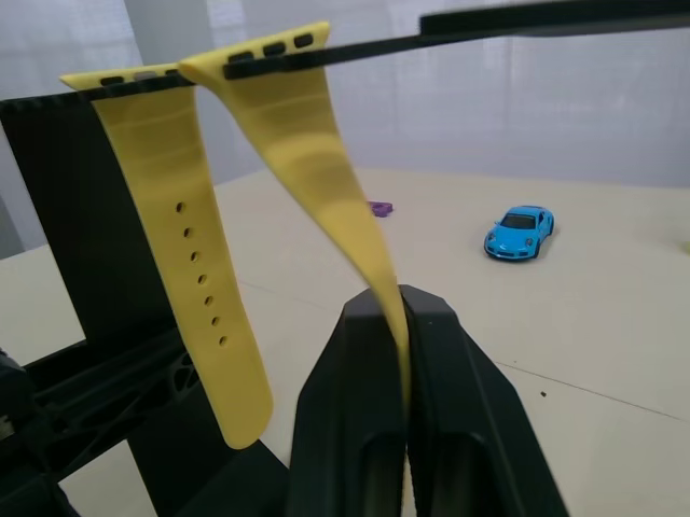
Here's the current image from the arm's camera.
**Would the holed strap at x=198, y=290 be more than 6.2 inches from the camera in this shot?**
no

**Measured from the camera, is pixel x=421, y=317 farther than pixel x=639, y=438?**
no

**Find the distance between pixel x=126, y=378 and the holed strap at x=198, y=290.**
1.6 inches

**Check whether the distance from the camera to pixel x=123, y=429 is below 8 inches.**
yes

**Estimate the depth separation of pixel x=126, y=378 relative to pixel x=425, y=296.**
1.5 inches

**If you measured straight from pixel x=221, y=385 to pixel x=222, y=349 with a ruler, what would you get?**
0.4 inches

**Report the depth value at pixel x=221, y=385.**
4.5 inches

